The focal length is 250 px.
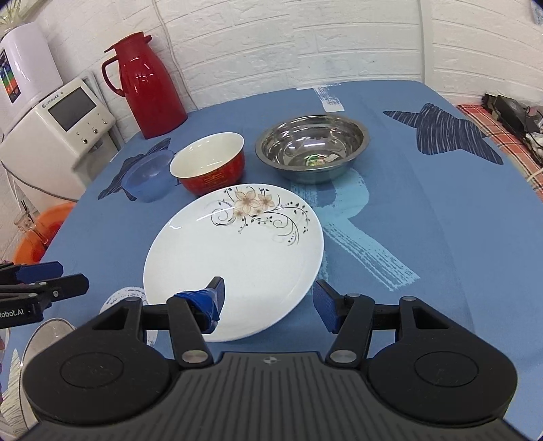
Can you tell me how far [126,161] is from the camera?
0.54 m

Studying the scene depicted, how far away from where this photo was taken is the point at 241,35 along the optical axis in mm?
516

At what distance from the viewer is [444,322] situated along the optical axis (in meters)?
0.07

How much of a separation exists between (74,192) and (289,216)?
73.1cm

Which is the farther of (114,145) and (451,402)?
(114,145)

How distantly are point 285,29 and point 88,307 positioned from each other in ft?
2.29

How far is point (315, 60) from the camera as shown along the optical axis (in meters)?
0.56

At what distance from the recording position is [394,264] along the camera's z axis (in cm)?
21.4

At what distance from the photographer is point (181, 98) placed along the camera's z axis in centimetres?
64.7

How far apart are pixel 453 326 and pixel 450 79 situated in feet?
2.60

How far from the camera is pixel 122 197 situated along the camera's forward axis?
416mm

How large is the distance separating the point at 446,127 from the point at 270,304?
414mm

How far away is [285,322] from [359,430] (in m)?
0.17

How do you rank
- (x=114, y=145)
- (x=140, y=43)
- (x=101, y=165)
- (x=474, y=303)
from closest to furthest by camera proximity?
(x=474, y=303), (x=140, y=43), (x=101, y=165), (x=114, y=145)

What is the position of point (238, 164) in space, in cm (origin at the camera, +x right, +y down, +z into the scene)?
(-4.2, -7.2, 31.4)

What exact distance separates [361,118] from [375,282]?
0.33 m

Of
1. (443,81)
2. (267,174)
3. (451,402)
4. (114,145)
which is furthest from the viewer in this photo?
(114,145)

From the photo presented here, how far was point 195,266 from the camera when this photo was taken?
26.0 centimetres

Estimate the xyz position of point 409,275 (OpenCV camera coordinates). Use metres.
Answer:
(0.125, 0.049, 0.202)

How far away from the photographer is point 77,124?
1.728 ft

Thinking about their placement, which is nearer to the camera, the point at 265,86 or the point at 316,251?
the point at 316,251

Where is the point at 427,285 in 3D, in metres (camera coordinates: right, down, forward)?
(0.139, 0.057, 0.189)

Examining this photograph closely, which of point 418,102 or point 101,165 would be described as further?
point 101,165
